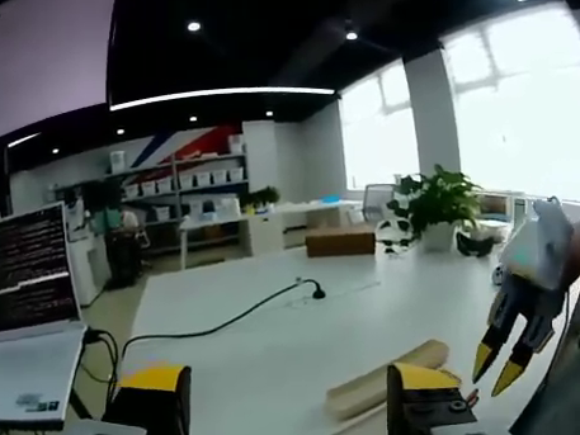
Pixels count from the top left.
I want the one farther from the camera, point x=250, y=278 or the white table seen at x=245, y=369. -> Point x=250, y=278.
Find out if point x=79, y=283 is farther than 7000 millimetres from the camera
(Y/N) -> N.
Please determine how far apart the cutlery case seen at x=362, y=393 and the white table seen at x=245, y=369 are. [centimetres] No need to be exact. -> Around 22 centimetres.
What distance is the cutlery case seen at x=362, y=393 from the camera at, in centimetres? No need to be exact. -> Around 33 centimetres.
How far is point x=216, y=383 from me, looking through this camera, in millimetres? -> Around 400 millimetres.
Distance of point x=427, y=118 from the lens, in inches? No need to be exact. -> Around 117 inches.
